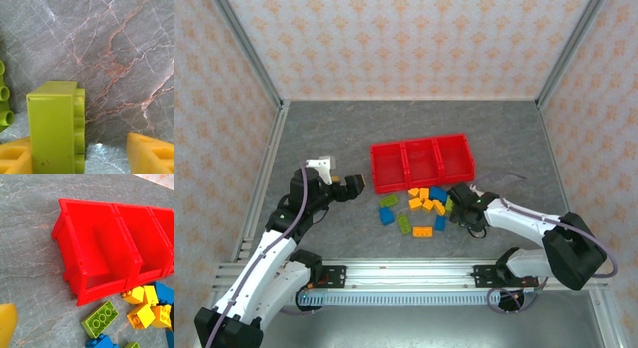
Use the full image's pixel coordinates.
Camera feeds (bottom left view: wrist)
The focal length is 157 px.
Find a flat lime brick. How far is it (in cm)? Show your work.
Location: (100, 318)
Opposite edges: (86, 331), (114, 308)
Size in the image = √((114 − 86)² + (331 − 308)²) = 36 px
Actual size ≈ 6.7 cm
Depth = focal length × actual size / size in the image = 157 × 6.7 / 36 = 29.2 cm
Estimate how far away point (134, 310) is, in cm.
31.8
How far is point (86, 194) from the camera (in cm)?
43.4
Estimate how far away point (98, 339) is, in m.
0.247
